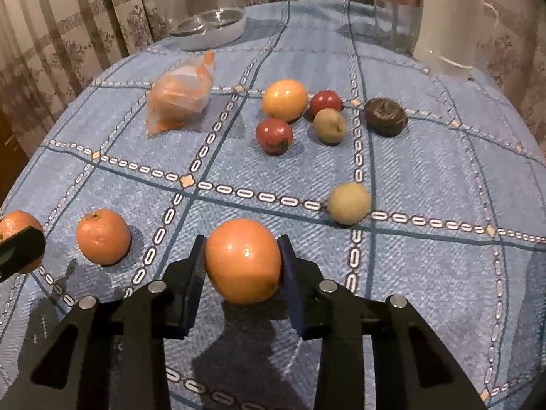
Question: Let's figure out how wide the dark round fruit at (x=273, y=134) is.
Answer: The dark round fruit at (x=273, y=134) has a width of 28 mm.

Question: distance camera the orange fruit at (x=241, y=251)
Answer: The estimated depth of the orange fruit at (x=241, y=251) from the camera is 99 mm.

Question: Report the depth value at the dark round fruit at (x=273, y=134).
Answer: The dark round fruit at (x=273, y=134) is at a depth of 172 mm.

Question: Between the orange fruit at (x=241, y=251) and the dark round fruit at (x=273, y=134), how far is it?
Answer: A string stretched from the dark round fruit at (x=273, y=134) to the orange fruit at (x=241, y=251) would measure 101 mm.

